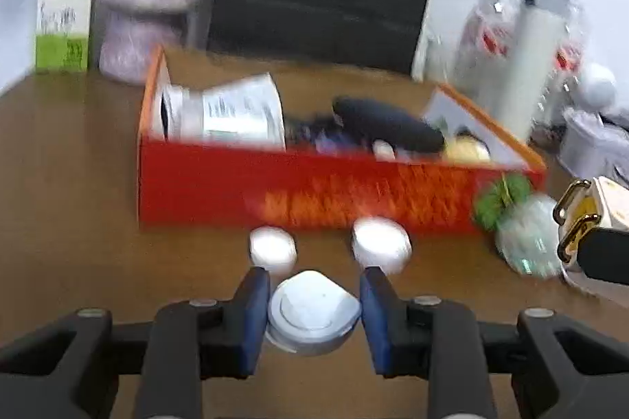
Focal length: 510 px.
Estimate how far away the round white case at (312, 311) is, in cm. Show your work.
True span ≈ 2.4 cm
Endpoints: (287, 352), (332, 281)
Span in the image = √((332 - 287)² + (352 - 281)²) = 84 px
Distance from the camera = focal length · true span / span in the image = 510 · 2.4 / 84 = 14.6 cm
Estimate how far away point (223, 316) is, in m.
0.103
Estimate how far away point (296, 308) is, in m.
0.135
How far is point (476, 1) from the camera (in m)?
0.712
